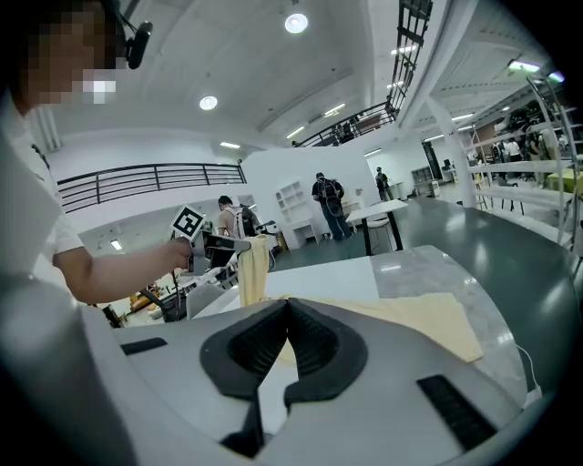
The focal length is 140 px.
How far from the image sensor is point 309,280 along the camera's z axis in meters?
0.645

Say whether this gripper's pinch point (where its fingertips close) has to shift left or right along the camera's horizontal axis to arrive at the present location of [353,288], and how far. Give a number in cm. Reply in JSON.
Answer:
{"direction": "right", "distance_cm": 24.6}

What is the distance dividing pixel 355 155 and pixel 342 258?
2855mm

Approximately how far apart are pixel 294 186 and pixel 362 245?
2631mm

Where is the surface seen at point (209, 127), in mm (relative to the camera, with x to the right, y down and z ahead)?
(-3030, -3956, 4201)

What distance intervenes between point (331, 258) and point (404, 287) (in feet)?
7.533

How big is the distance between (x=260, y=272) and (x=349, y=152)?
4.106 meters

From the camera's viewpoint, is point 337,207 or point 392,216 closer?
point 392,216

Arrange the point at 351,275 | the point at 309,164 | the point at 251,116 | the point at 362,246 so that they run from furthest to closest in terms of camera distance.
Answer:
the point at 251,116, the point at 309,164, the point at 362,246, the point at 351,275

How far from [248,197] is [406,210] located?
5475 millimetres

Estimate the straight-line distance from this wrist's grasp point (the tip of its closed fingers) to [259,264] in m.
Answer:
0.260

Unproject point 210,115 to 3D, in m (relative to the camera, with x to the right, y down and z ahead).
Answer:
(-3.113, -4.628, 4.159)

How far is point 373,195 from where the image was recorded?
3.273 meters

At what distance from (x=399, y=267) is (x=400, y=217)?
12.415ft

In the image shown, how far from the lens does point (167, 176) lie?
2959 mm

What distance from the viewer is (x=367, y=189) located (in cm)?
331.0

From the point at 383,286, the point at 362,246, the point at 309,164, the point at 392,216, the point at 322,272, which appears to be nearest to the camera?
the point at 383,286

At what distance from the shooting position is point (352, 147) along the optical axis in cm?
325.2

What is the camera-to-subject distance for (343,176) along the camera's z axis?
3.497m

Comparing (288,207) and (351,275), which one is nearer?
(351,275)

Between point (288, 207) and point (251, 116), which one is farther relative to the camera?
point (251, 116)

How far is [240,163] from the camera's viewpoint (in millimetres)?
5283

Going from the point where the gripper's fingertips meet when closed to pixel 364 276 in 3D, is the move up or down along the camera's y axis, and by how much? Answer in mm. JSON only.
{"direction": "down", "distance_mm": 133}

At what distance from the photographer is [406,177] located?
4424 mm

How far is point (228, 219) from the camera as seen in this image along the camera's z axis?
1773mm

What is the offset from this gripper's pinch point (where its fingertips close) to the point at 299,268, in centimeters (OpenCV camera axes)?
(7.6, 19.0, 71.7)

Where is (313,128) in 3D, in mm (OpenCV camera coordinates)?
(1543, -6024, 7078)
